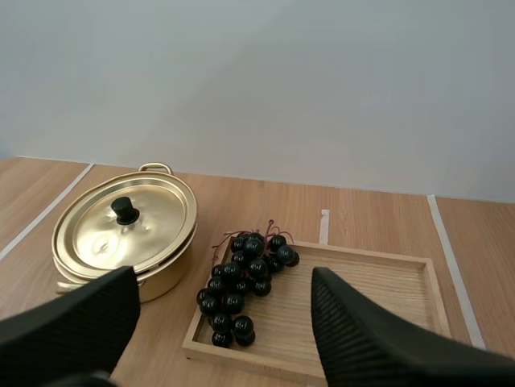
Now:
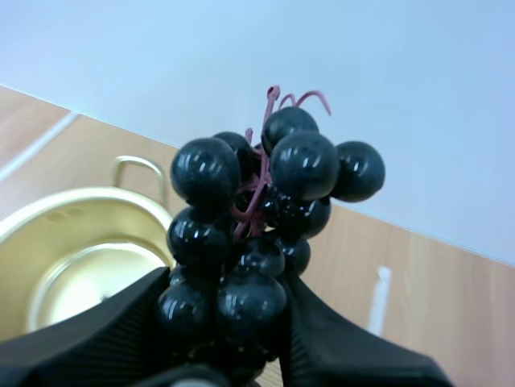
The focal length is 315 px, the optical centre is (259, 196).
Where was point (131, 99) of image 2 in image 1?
[135, 142]
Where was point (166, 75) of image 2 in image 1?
[160, 118]
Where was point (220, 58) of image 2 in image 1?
[194, 99]
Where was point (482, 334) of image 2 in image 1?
[391, 231]
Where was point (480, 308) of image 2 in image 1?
[389, 218]
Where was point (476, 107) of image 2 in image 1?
[337, 93]
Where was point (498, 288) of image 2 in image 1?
[398, 206]
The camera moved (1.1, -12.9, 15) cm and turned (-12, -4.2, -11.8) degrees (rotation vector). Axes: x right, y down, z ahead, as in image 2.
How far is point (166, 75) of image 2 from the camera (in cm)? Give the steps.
In image 1: (160, 118)
Lens distortion: small
With the camera's turn undone = (160, 118) rotated by (12, 4.2, 11.8) degrees = (204, 28)
Shift in y = 28 - 75 = -47 px
Pixels from centre = 28 - 196 = -168 px
Depth = (focal length · move down - pixels from centre · move ahead) / shift = (315 · (-12.9) - (-168) · 15) / (-47) = (-4063.5 - (-2520)) / (-47) = -1543.5 / (-47) = 32.8 cm
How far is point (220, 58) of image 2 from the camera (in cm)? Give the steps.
In image 1: (194, 99)
Lens distortion: small
With the camera's turn undone = (194, 99) rotated by (12, 4.2, 11.8) degrees = (243, 12)
Shift in y = 12 - 58 = -46 px
Pixels from centre = 12 - 196 = -184 px
Depth = (focal length · move down - pixels from centre · move ahead) / shift = (315 · (-12.9) - (-184) · 15) / (-46) = (-4063.5 - (-2760)) / (-46) = -1303.5 / (-46) = 28.3 cm
